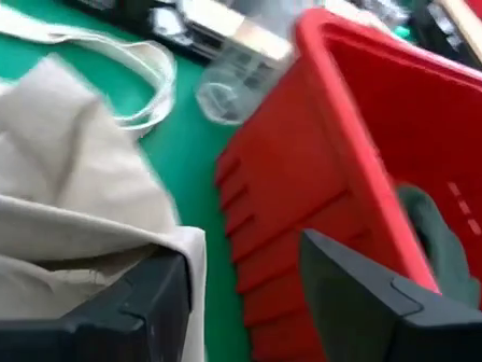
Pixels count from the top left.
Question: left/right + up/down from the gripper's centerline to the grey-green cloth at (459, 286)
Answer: Right: 283 mm; down: 184 mm.

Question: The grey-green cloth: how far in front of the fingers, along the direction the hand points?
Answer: Around 239 mm.

